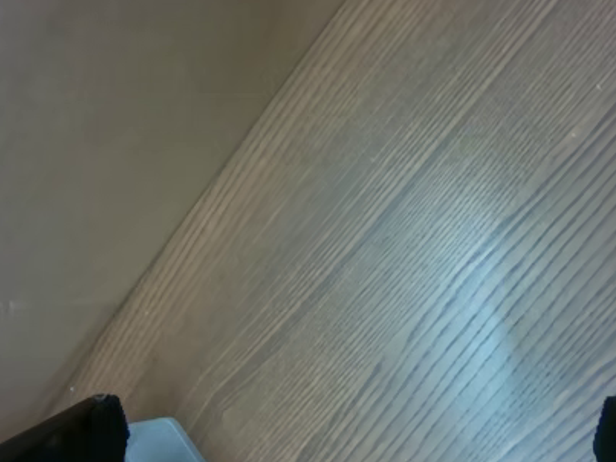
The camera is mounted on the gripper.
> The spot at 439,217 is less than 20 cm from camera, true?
No
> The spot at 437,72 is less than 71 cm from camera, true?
Yes
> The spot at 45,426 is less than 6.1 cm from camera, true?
No
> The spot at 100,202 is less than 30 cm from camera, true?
No
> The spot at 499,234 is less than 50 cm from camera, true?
Yes
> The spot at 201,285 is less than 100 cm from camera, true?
Yes
